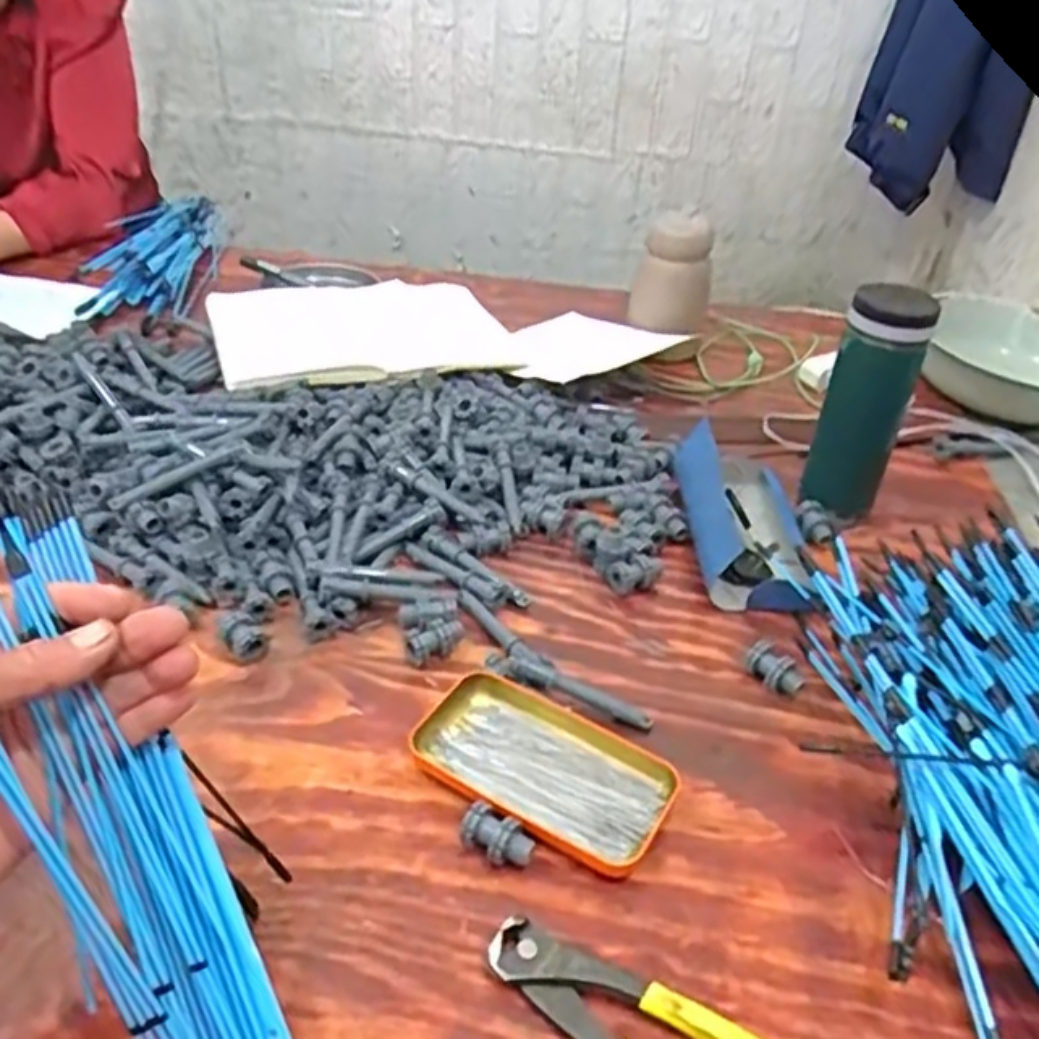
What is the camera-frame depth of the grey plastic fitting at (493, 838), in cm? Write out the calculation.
Edge pixels: (462, 819), (531, 858)
True span parallel to the image plane ≈ 4.2 cm
Span in the image = √((531 − 462)² + (858 − 819)²) = 79 px
Focal length ≈ 900 px
Depth = focal length × true span ÷ span in the image = 900 × 4.2 ÷ 79 = 47.8 cm
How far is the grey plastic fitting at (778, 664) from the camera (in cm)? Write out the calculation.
Edge pixels: (748, 648), (801, 689)
True span parallel to the image plane ≈ 4.3 cm
Span in the image = √((801 − 748)² + (689 − 648)²) = 67 px
Depth = focal length × true span ÷ span in the image = 900 × 4.3 ÷ 67 = 57.8 cm
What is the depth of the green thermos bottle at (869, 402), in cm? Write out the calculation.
Edge pixels: (904, 284), (826, 509)
True span parallel to the image plane ≈ 18.2 cm
Span in the image = √((904 − 826)² + (509 − 284)²) = 238 px
Depth = focal length × true span ÷ span in the image = 900 × 18.2 ÷ 238 = 68.8 cm
